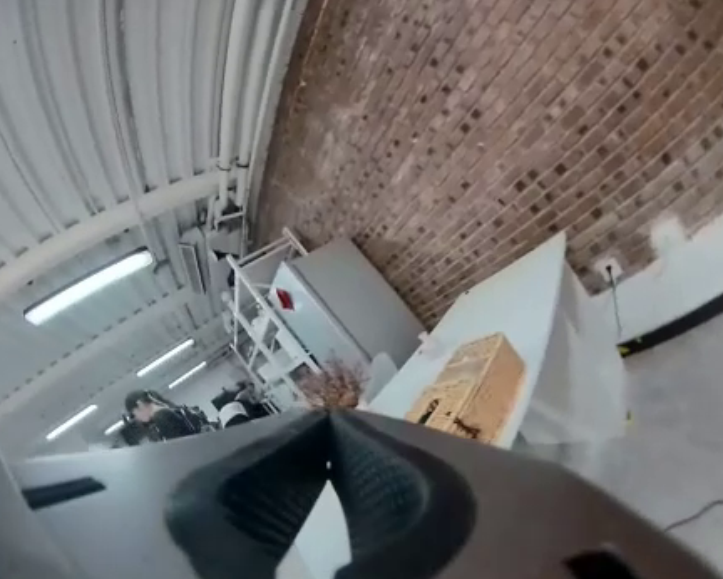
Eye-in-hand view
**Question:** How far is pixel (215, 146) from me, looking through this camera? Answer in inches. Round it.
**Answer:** The depth is 72 inches.

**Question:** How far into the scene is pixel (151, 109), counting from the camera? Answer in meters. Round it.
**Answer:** Roughly 1.14 meters from the viewpoint.

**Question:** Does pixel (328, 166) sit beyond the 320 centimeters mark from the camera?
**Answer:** no

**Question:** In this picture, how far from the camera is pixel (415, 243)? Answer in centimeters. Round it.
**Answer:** Roughly 150 centimeters from the viewpoint.

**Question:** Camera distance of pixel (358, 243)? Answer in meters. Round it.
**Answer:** I'd say 1.80 meters.

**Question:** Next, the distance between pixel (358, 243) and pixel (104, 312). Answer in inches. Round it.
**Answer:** Somewhere around 126 inches.

